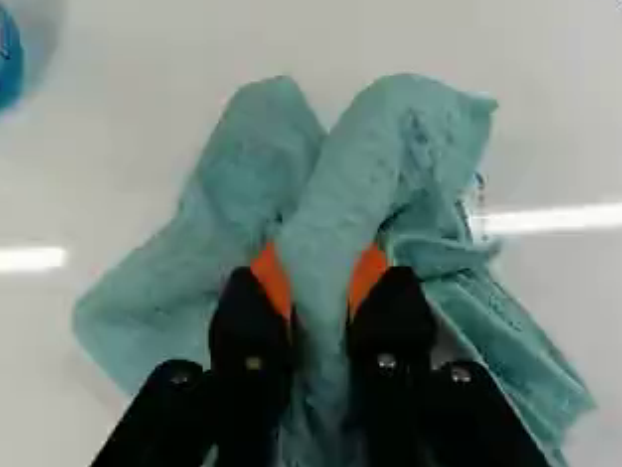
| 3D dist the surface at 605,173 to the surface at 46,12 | 13.1 inches. |
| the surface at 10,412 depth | 7.7 inches. |
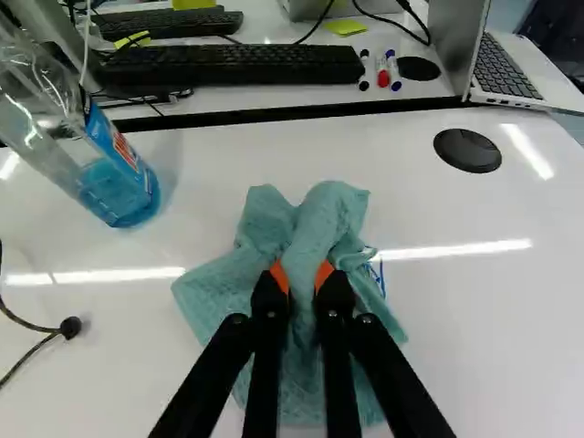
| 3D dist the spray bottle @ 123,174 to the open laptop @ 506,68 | 24.4 inches. |
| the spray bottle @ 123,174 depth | 7.9 inches. |
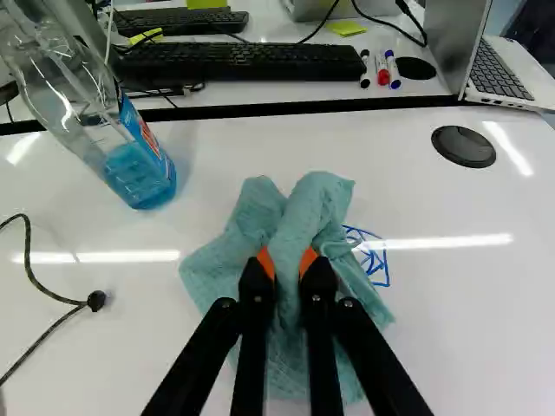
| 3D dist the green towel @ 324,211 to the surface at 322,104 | 10.1 inches. |
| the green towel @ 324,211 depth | 6.8 inches. |
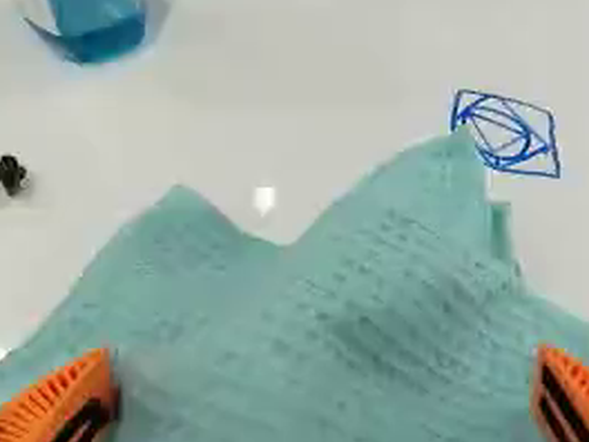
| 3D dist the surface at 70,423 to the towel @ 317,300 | 3.3 inches. |
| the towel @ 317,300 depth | 7.0 inches. |
